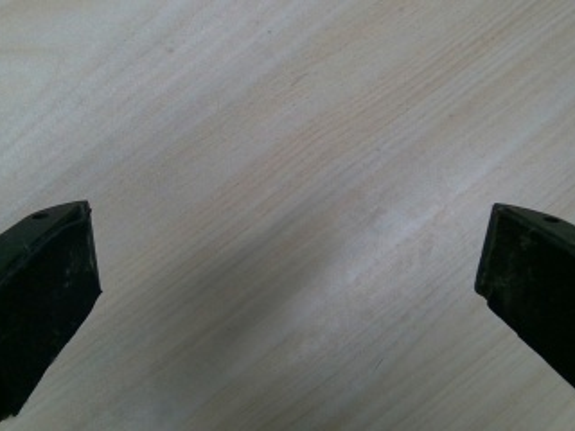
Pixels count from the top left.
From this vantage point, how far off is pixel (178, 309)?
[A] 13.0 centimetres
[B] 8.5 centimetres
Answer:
A
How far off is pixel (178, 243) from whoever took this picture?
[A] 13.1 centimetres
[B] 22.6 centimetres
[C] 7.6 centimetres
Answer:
A
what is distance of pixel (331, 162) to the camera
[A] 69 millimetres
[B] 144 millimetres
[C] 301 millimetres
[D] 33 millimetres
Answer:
B
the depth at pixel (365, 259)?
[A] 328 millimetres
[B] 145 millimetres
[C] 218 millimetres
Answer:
B
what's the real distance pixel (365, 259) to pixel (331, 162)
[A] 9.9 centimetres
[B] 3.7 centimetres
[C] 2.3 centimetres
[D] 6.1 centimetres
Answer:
B
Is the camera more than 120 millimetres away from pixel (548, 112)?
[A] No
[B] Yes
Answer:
B
